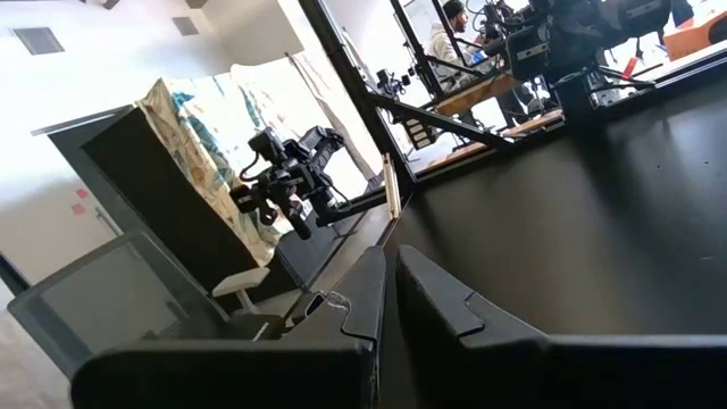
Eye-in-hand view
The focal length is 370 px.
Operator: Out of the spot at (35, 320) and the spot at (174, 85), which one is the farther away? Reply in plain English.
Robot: The more distant is the spot at (174, 85).
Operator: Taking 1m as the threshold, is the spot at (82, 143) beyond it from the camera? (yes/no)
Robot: Yes.
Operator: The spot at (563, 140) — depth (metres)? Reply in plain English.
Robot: Estimated at 0.65m.
